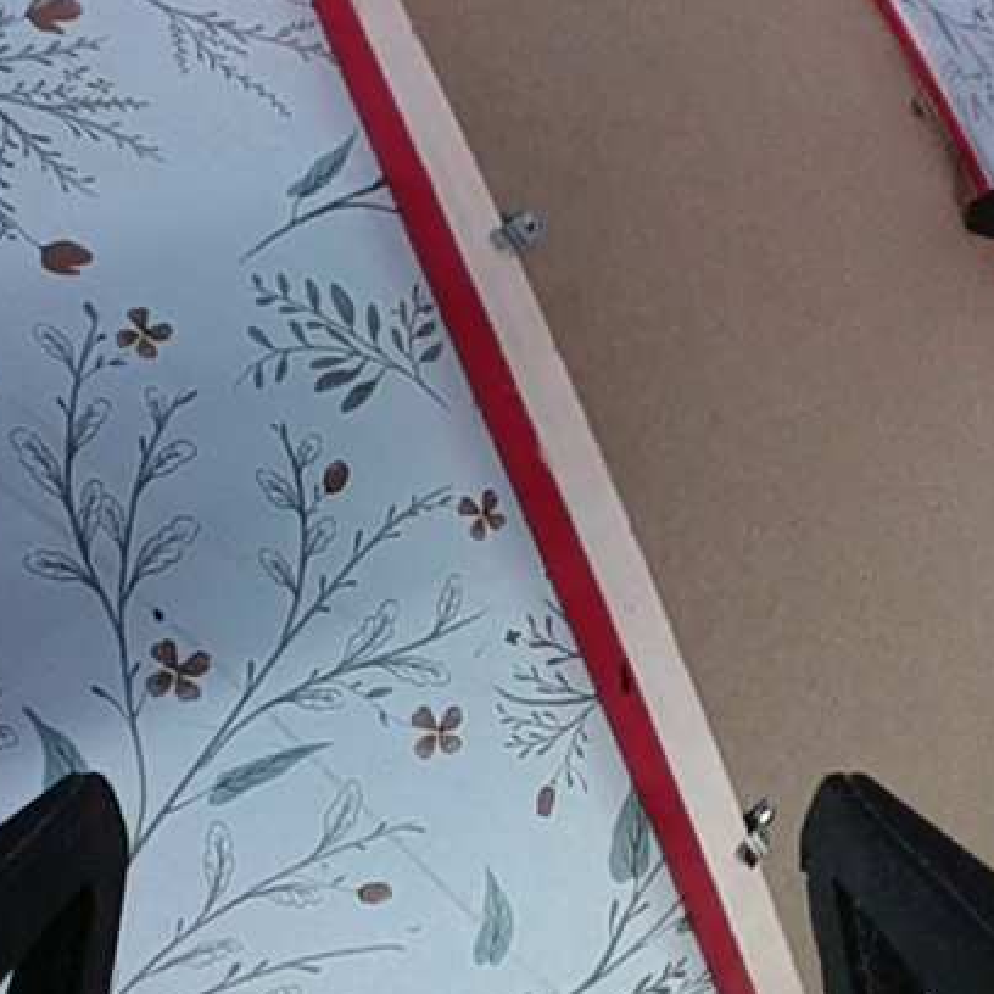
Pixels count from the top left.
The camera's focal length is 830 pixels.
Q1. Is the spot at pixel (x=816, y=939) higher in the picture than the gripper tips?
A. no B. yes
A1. A

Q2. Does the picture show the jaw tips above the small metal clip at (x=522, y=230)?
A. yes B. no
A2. B

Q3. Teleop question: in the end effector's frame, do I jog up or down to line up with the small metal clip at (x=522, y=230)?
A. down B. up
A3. B

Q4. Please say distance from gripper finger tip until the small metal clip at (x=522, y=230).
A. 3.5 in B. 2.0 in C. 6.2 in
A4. C

